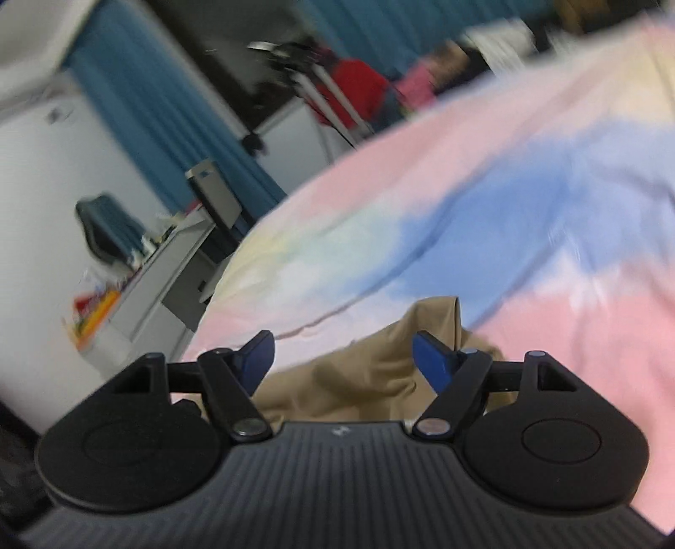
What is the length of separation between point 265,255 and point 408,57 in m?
1.341

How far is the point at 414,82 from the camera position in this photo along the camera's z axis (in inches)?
47.62

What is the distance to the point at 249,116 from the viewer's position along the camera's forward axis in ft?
5.743

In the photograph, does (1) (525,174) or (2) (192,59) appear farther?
(2) (192,59)

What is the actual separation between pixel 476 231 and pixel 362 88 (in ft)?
3.725

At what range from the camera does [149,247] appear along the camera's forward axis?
1.492 metres

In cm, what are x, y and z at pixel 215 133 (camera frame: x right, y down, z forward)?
(-72.9, -73.8, 158.3)

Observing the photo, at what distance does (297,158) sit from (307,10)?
86.7cm

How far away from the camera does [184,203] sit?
6.147ft

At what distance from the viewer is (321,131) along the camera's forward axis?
5.381ft

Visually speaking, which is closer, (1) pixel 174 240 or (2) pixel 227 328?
(2) pixel 227 328

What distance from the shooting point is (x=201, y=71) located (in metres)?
1.570

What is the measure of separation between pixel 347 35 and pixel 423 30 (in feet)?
1.264

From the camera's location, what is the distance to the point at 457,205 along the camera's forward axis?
0.342 meters

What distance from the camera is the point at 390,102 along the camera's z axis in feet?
4.265

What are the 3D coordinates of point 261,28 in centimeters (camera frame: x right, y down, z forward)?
(-47.9, -137.9, 142.6)

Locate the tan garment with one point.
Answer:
(379,372)

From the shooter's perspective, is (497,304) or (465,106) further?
(465,106)
